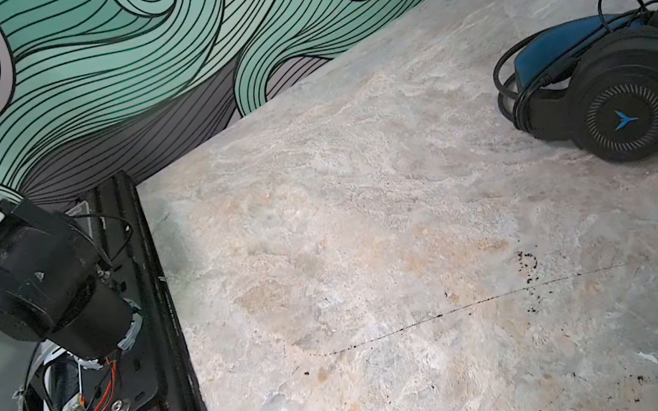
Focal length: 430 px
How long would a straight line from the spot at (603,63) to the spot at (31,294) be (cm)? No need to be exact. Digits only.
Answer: 47
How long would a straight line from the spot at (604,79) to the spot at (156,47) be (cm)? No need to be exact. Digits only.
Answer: 57
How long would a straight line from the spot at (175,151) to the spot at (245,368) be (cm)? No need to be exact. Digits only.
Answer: 44
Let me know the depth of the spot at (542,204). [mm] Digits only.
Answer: 374
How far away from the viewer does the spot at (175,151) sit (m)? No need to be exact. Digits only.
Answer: 0.73
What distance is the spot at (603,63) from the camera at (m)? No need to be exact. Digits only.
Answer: 0.33
